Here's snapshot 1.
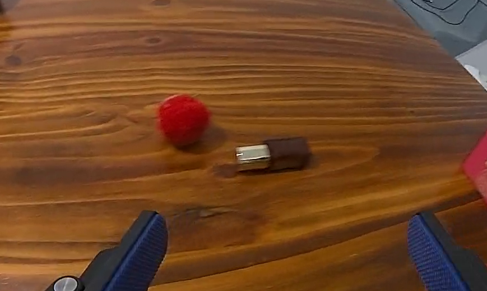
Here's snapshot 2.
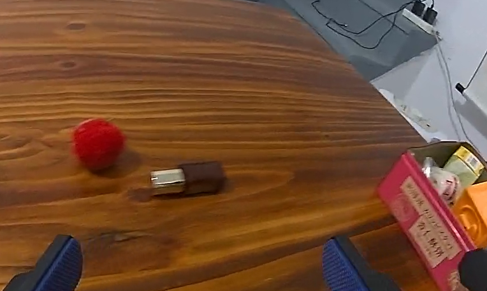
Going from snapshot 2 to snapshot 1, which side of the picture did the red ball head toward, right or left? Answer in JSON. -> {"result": "right"}
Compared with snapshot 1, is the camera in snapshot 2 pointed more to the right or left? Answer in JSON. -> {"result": "right"}
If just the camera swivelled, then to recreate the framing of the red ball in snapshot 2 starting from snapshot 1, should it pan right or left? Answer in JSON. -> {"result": "right"}
